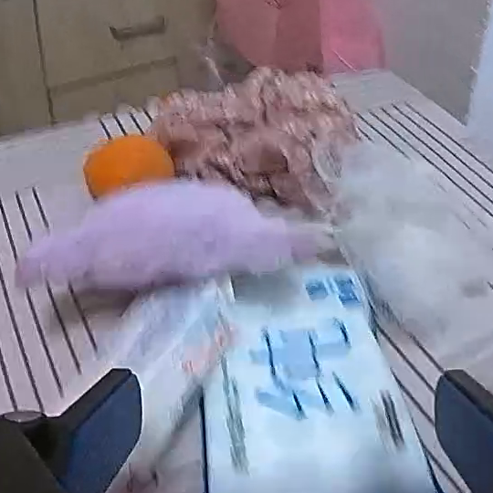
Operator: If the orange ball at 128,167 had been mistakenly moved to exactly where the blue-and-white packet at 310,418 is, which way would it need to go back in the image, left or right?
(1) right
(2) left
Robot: (2) left
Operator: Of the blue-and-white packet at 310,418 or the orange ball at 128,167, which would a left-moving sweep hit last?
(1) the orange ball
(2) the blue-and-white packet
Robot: (1) the orange ball
